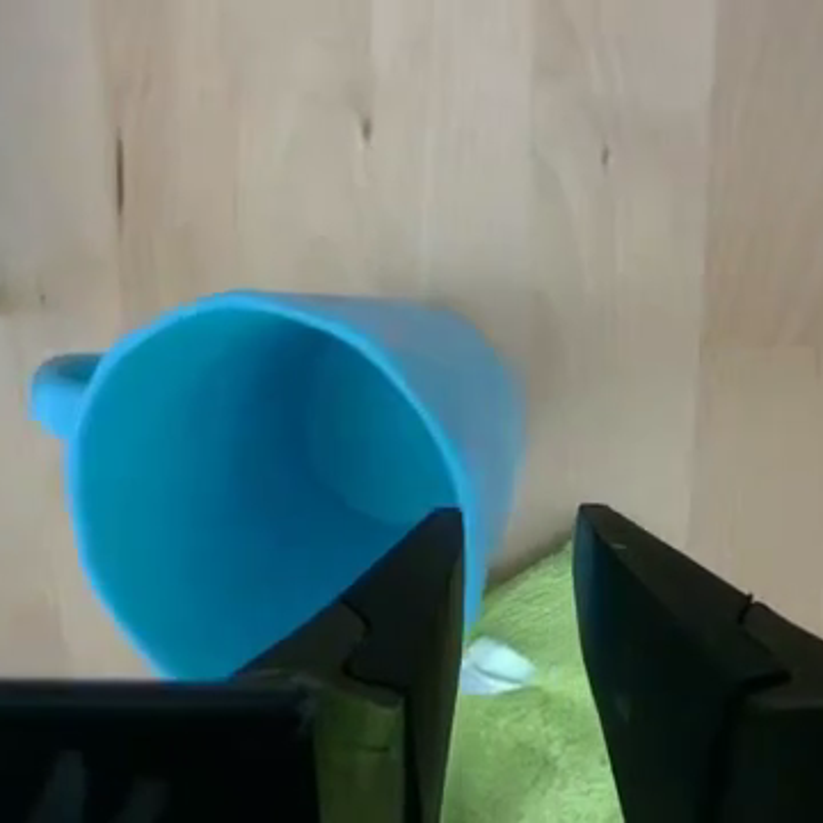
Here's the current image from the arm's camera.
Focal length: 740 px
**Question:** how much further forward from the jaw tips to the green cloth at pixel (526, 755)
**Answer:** About 8.3 centimeters, forward only.

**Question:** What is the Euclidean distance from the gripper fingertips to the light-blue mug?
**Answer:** It's 12.7 centimeters.

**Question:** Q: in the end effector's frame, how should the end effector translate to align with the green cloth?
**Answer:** Needs 1.3 centimeters right and 12.1 centimeters down to point at the green cloth.

